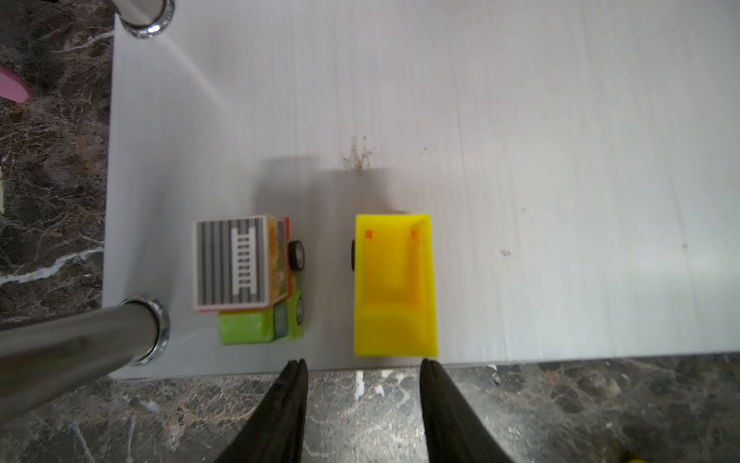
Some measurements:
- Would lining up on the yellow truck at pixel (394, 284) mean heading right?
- yes
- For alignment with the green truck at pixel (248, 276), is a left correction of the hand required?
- yes
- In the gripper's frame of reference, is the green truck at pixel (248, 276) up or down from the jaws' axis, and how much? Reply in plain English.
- The up/down offset of the green truck at pixel (248, 276) from the tool axis, in the gripper frame, is 3.5 cm up.
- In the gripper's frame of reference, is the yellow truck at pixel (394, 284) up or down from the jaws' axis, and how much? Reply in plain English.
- The up/down move of the end effector in its own frame that lines it up with the yellow truck at pixel (394, 284) is 3.0 cm up.
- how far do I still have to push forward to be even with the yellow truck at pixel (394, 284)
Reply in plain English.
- Moving straight along its axis, the tool tip reaches the level of the yellow truck at pixel (394, 284) after 0.9 cm.
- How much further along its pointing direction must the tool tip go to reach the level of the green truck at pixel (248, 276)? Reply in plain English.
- Along where the gripper points, the separation between its tips and the green truck at pixel (248, 276) is 0.6 cm.
